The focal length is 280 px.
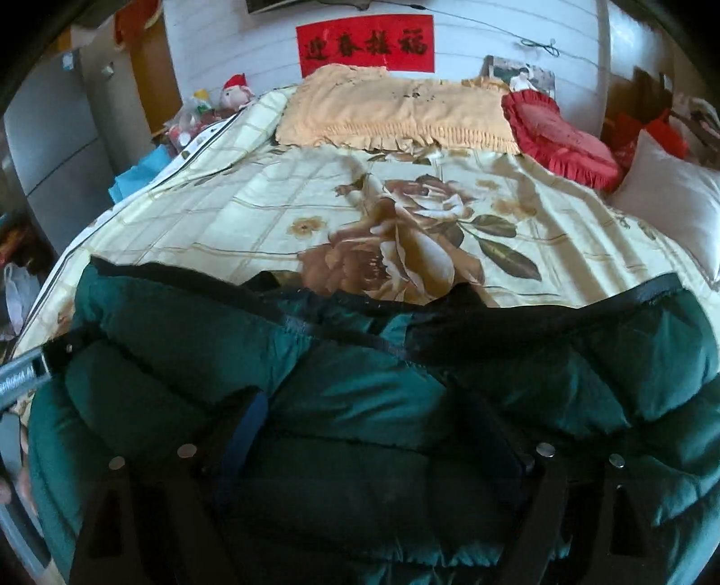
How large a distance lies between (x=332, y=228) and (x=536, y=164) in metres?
0.510

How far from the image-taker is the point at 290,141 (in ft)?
2.018

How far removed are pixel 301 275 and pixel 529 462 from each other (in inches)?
8.30

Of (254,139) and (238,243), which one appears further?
(254,139)

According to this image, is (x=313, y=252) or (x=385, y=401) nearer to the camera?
(x=385, y=401)

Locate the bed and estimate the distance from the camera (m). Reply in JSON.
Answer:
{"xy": [252, 211], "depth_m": 0.318}

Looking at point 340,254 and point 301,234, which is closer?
point 340,254

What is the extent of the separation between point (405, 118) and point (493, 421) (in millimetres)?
696

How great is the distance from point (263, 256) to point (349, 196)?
0.419ft

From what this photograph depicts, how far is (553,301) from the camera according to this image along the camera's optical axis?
190 mm

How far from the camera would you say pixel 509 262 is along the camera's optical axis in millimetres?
223

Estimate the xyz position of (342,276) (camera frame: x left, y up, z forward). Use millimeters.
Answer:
(17, 35, 226)

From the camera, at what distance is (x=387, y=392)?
11.4 cm

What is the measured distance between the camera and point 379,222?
0.264 metres

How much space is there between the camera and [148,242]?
325mm

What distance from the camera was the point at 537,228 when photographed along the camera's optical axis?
9.93 inches

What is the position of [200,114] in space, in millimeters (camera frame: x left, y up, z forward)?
(577, 732, 659)

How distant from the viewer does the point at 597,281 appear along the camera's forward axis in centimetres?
18.5
